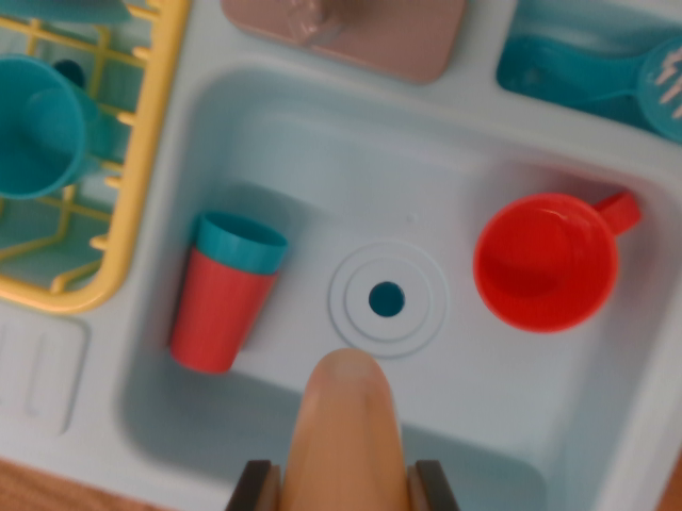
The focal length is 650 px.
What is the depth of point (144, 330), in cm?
27.6
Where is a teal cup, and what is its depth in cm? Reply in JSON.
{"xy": [53, 128], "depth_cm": 31.0}
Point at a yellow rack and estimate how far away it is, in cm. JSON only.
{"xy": [166, 15], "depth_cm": 24.0}
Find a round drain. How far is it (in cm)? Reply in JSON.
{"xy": [389, 292], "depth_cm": 32.3}
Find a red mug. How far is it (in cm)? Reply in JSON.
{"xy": [546, 260], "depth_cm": 30.9}
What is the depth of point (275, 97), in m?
0.295
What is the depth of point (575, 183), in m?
0.296
